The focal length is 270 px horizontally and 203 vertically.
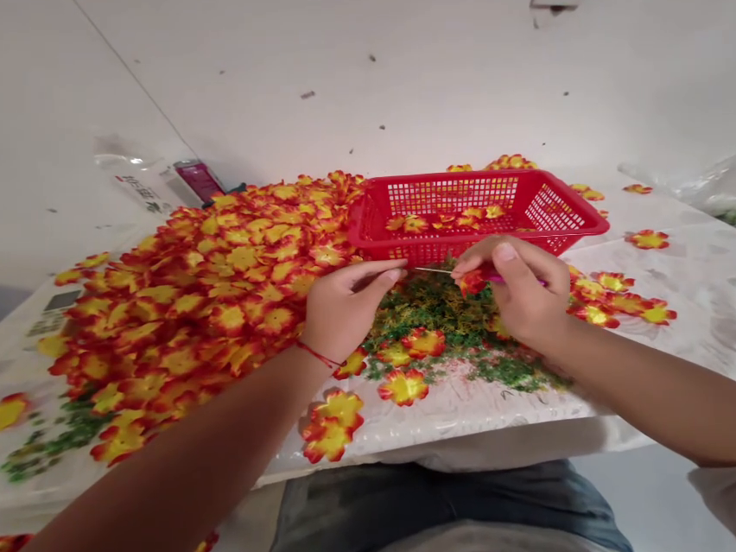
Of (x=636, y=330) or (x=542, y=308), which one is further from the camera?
(x=636, y=330)

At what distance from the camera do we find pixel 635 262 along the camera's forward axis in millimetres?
367

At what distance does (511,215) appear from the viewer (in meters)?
0.495

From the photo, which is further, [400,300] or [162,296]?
[162,296]

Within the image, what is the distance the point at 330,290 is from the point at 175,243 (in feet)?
1.101

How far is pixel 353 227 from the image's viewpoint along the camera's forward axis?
0.394m

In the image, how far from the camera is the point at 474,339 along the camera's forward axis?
0.304 m

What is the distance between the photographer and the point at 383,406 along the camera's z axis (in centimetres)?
27.3

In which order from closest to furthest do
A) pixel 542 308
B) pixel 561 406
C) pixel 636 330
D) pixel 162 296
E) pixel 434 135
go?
pixel 542 308 → pixel 561 406 → pixel 636 330 → pixel 162 296 → pixel 434 135

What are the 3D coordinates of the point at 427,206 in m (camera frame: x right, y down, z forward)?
(0.130, -0.194, 0.567)

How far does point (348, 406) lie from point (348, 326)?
0.115 m

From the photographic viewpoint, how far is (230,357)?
0.322 m

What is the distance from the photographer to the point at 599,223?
12.21 inches

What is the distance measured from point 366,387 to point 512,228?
429 mm

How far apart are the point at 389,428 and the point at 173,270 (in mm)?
398

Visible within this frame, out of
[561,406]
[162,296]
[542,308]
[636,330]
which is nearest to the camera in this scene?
[542,308]

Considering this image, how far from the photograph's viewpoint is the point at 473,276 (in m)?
0.214

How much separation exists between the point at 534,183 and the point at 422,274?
1.102ft

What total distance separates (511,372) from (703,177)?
1.071 m

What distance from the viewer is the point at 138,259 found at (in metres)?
0.491

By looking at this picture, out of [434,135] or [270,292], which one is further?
[434,135]

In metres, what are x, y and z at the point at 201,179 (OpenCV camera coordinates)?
(-0.337, -0.266, 0.645)

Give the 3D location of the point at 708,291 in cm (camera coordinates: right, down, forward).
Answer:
(48.0, 2.8, 30.6)
